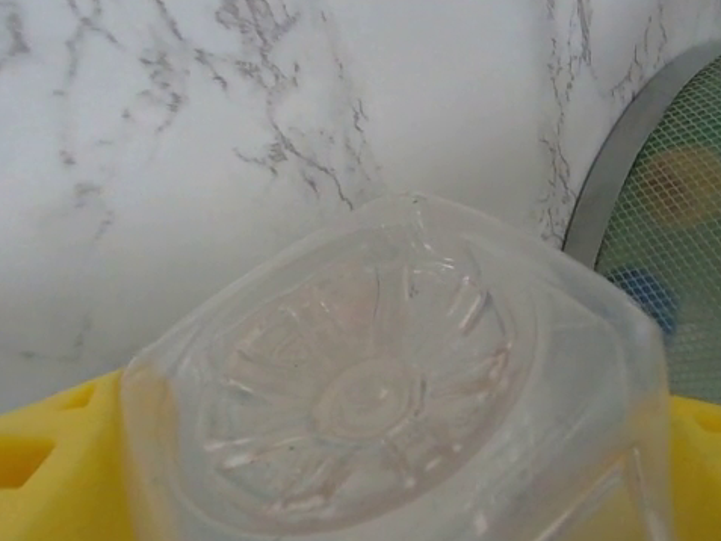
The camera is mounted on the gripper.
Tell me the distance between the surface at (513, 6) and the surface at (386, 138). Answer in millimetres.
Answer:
about 64 mm
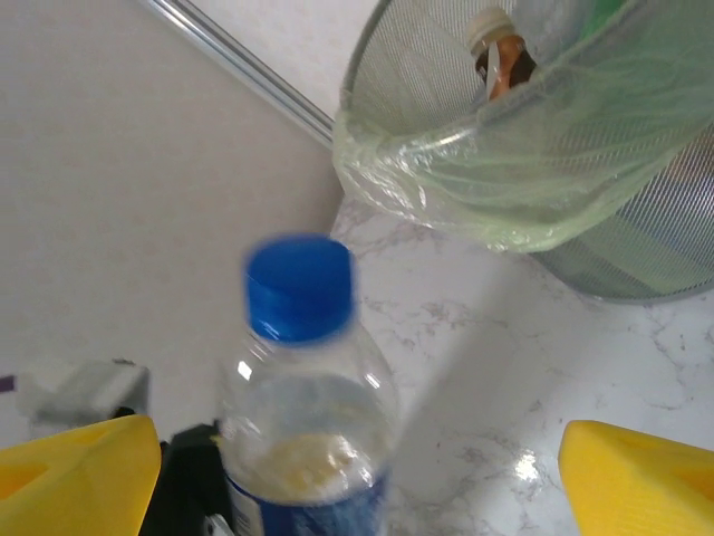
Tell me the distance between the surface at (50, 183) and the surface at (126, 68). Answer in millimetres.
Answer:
about 221 mm
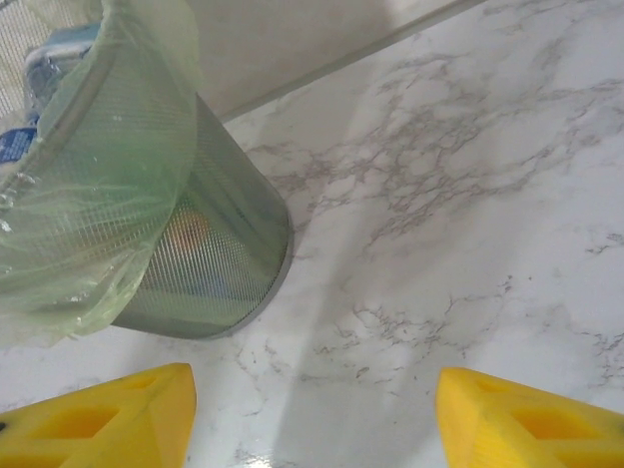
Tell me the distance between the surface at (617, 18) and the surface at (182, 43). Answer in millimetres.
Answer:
about 438 mm
